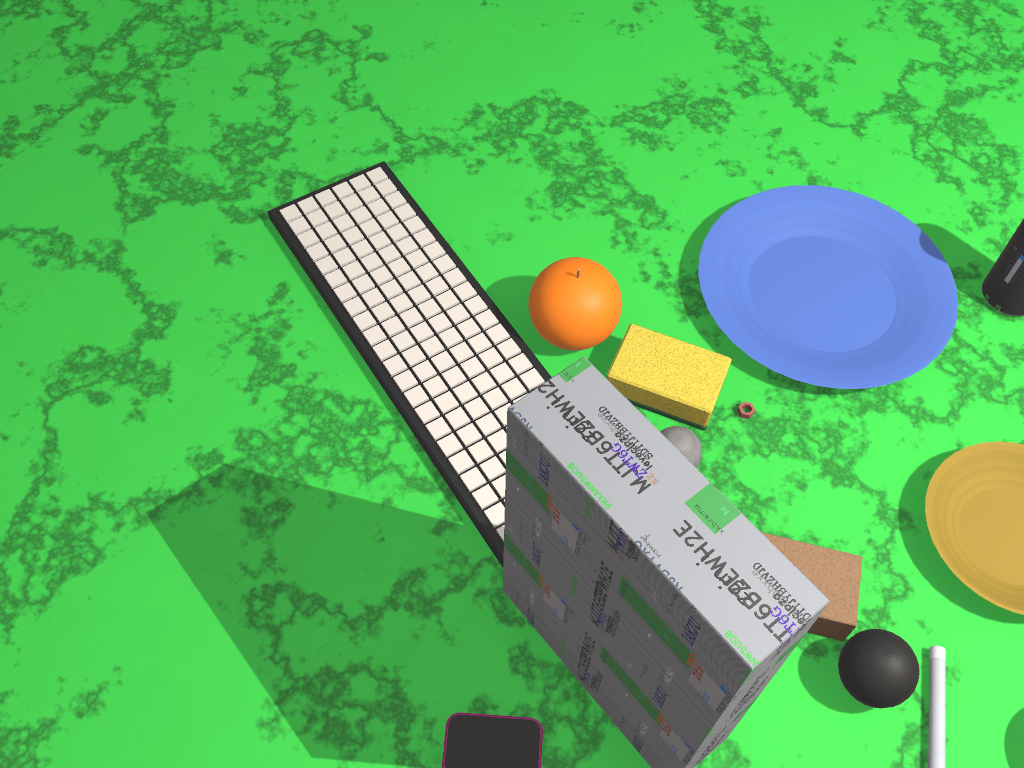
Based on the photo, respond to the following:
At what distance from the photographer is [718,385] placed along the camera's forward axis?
898mm

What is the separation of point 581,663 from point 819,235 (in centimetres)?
50.8

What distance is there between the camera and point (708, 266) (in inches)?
38.84

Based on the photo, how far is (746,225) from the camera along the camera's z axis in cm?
102.1

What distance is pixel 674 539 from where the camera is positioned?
55.1 cm

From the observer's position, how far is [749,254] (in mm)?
1011

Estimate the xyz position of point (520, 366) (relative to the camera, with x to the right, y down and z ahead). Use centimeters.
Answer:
(0.8, -1.5, 92.5)

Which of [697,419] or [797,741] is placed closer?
[797,741]

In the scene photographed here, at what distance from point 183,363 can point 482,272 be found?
288mm

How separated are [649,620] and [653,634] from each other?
0.013 metres

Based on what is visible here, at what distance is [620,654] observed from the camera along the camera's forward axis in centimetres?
67.2

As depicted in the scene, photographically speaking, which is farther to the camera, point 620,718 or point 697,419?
point 697,419

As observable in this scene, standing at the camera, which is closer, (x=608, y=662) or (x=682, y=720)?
(x=682, y=720)

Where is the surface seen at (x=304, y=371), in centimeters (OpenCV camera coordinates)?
(-18.6, -1.1, 93.8)

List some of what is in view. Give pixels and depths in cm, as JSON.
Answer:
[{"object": "box", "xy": [642, 570], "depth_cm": 56.1}, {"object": "plate", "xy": [828, 287], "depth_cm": 99.4}]

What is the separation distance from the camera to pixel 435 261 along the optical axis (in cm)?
98.7

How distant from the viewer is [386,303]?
0.959 metres

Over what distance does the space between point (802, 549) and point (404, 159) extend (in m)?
0.561
